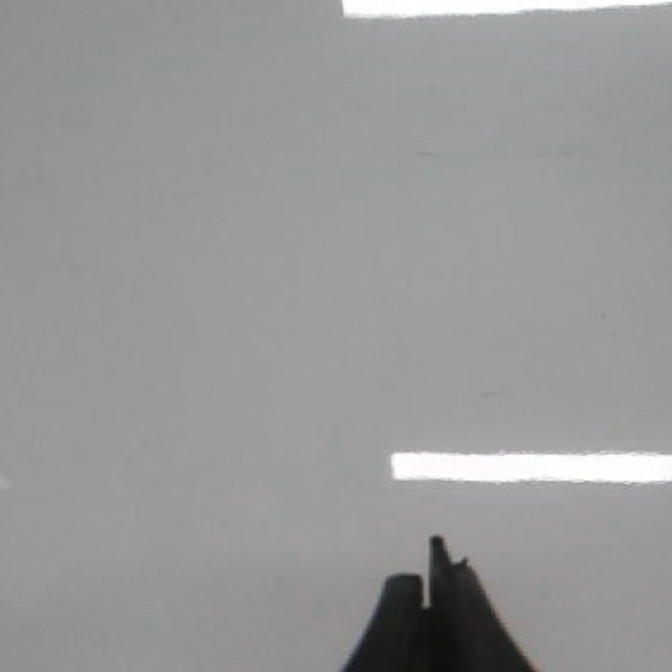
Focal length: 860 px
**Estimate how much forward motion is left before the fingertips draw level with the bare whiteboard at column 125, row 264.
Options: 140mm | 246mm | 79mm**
246mm

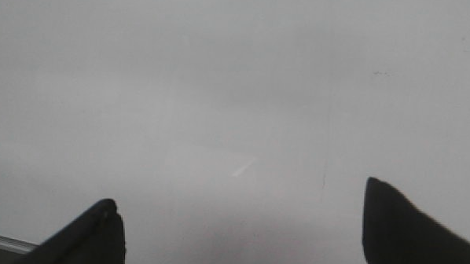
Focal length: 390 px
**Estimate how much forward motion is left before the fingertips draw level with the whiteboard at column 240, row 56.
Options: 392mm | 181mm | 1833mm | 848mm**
181mm

